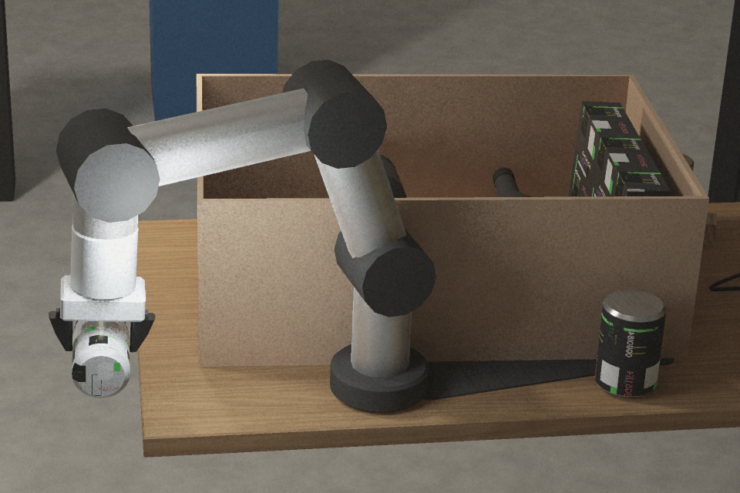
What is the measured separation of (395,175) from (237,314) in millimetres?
268

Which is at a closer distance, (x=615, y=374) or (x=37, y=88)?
(x=615, y=374)

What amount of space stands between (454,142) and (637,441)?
3.477 ft

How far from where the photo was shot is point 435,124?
7.887 ft

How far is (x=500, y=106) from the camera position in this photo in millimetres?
2401

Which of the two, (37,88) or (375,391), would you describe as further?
(37,88)

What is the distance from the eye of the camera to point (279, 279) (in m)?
2.046

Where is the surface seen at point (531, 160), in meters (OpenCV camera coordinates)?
(0.227, -0.121, 2.442)

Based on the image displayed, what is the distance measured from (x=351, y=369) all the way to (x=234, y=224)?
217 mm

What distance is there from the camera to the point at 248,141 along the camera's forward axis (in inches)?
71.48

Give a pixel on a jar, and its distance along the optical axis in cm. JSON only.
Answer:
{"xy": [100, 357], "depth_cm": 184.6}

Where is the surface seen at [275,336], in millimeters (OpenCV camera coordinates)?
(-113, 107, 2081)

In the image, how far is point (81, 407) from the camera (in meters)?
3.297

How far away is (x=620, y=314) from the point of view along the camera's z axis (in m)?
2.013

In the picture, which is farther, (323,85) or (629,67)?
(629,67)

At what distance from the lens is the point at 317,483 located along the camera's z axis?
3.103 meters

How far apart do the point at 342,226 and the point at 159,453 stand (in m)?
0.330

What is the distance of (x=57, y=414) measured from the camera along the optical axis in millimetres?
3274
